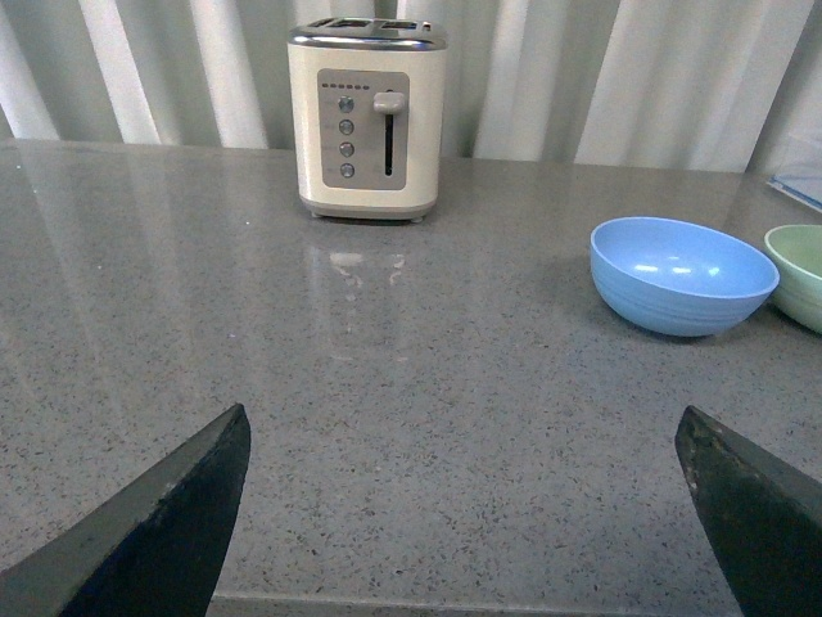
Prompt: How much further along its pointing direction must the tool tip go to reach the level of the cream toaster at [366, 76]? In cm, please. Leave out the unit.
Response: 42.3

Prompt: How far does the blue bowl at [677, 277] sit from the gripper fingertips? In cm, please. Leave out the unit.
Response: 40.1

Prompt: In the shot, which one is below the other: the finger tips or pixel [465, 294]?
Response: the finger tips

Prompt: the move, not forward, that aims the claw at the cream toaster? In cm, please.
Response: 4.7 to the left, 2.7 up

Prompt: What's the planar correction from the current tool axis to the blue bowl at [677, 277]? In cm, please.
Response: 21.9 to the right, 11.9 down

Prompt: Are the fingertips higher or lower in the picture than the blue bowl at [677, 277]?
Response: lower

